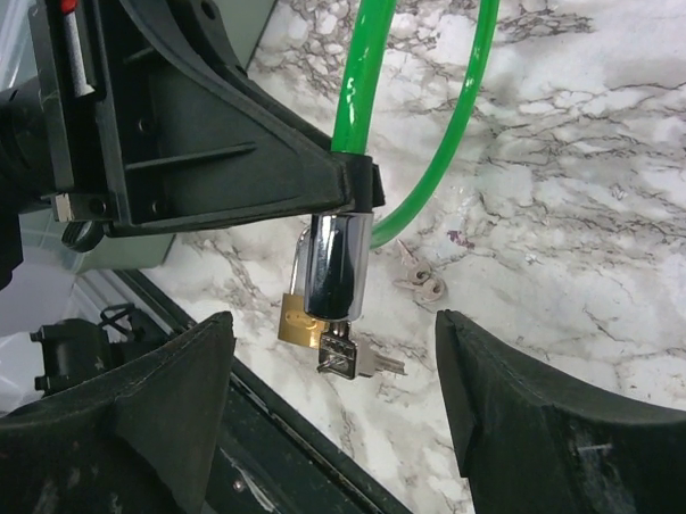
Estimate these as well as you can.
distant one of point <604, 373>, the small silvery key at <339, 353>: Point <604, 373>.
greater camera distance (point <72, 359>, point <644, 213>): Point <72, 359>.
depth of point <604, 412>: 63 mm.
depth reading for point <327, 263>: 153 mm.
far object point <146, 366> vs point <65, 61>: Point <65, 61>.
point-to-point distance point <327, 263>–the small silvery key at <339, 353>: 36 mm.
